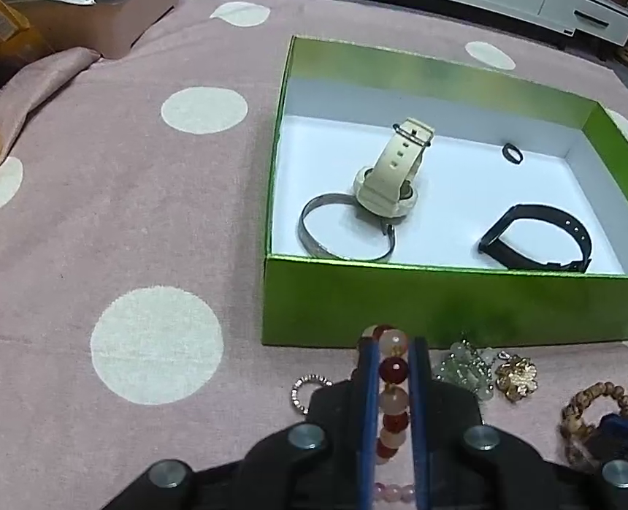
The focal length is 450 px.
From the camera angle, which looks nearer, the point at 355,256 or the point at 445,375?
the point at 445,375

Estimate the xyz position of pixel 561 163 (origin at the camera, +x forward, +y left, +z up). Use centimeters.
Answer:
(37.2, -23.2, 8.7)

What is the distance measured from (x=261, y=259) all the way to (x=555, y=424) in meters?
0.196

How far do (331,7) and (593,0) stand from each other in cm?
192.6

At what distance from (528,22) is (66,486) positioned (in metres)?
2.260

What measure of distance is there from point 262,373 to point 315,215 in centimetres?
11.2

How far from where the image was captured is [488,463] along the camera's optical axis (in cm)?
6.9

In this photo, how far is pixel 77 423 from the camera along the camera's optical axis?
186mm

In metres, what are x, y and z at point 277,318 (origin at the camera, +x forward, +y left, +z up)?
(0.207, 0.017, -0.029)

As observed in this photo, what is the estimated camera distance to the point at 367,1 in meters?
1.716

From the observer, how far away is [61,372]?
201mm

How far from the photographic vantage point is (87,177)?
0.934 ft

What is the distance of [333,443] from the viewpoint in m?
0.082

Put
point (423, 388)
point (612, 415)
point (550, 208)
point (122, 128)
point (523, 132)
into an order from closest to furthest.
point (423, 388) < point (612, 415) < point (550, 208) < point (122, 128) < point (523, 132)

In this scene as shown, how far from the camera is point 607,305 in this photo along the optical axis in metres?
0.211

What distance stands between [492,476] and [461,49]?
0.554 meters

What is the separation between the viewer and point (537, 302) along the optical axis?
202mm

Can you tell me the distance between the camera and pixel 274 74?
0.397 m

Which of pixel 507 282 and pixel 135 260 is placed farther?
pixel 135 260

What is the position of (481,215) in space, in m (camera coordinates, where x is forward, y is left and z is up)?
(0.311, -0.122, 0.029)

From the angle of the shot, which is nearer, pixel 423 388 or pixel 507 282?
pixel 423 388

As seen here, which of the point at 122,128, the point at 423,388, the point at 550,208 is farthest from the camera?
the point at 122,128

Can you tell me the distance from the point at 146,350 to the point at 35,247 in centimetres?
10.6
